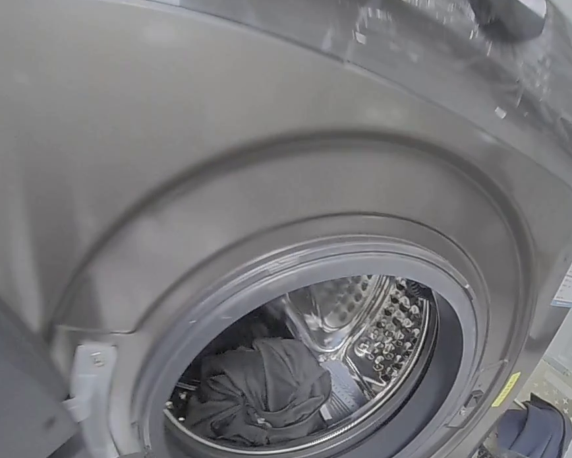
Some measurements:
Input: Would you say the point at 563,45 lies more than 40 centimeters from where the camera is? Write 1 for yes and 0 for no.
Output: 0
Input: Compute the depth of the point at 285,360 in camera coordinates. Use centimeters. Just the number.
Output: 50.5
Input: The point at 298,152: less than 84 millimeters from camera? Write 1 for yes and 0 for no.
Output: 0
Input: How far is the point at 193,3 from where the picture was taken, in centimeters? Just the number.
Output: 13.5
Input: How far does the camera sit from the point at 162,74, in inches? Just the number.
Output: 5.7
